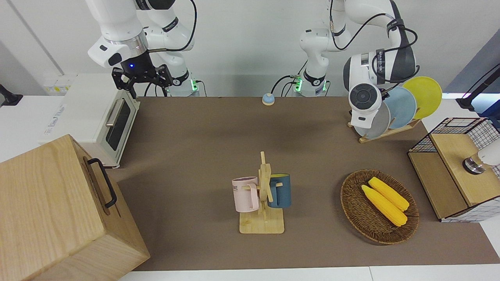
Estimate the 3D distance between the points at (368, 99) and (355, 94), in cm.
3.6
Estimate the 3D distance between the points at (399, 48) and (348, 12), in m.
0.220
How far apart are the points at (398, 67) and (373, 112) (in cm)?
17.1
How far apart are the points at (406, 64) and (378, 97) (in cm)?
10.7
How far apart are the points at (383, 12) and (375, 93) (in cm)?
25.6
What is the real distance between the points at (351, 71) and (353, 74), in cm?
1.5
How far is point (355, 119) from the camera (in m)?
0.810
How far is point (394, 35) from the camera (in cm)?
67.5
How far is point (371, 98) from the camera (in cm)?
65.2
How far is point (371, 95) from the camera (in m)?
0.651
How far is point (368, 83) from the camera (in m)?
0.653
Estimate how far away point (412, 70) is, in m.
0.647
